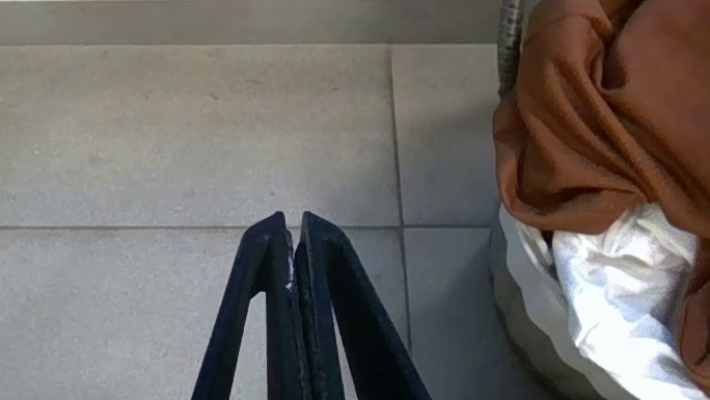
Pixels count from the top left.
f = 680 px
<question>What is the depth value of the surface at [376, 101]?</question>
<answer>~0.821 metres</answer>
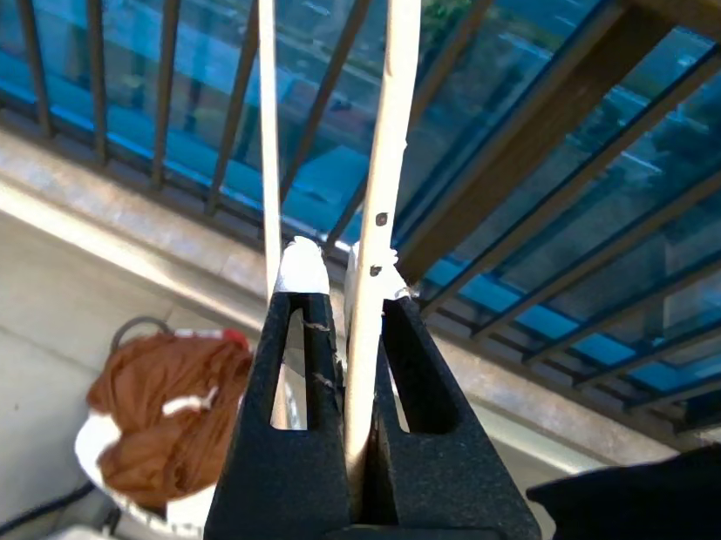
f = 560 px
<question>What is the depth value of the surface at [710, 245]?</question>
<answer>~0.926 metres</answer>
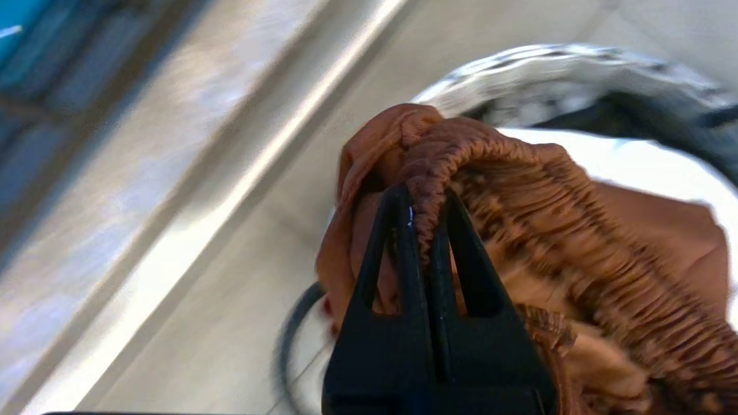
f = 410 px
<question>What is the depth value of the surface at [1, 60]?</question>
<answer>~0.337 metres</answer>
